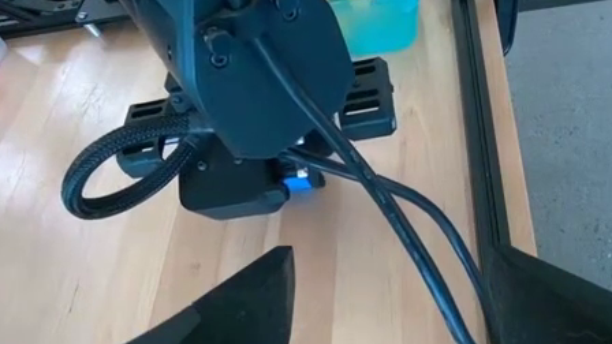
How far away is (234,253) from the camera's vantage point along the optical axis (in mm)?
348

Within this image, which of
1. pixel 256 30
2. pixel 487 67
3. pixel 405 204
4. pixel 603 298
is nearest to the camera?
pixel 603 298

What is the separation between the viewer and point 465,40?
382mm

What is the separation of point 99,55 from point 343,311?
16.95 inches

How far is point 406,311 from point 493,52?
0.231 m

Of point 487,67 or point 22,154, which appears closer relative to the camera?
point 487,67

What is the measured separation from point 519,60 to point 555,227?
56.4 centimetres

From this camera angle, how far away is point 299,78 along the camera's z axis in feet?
0.579

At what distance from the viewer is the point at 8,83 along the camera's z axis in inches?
22.27

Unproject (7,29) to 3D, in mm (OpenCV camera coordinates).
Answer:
(-370, -177, 601)

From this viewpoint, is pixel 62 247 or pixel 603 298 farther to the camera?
pixel 62 247

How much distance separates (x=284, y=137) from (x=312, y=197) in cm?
17.5

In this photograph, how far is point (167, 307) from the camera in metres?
0.339

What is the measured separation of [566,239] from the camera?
0.997 m

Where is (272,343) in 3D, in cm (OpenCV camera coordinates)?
(-0.6, 3.3, 8.4)

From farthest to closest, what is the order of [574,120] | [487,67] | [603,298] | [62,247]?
[574,120] > [62,247] > [487,67] > [603,298]

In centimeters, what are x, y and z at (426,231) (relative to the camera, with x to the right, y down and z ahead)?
(8.7, 4.3, 30.9)

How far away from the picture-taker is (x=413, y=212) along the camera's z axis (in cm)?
32.0

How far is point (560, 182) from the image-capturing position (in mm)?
1074

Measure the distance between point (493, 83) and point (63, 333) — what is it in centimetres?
39.1

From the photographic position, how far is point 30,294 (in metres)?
0.384

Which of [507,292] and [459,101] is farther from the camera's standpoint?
[459,101]

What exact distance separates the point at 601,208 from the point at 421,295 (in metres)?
0.972
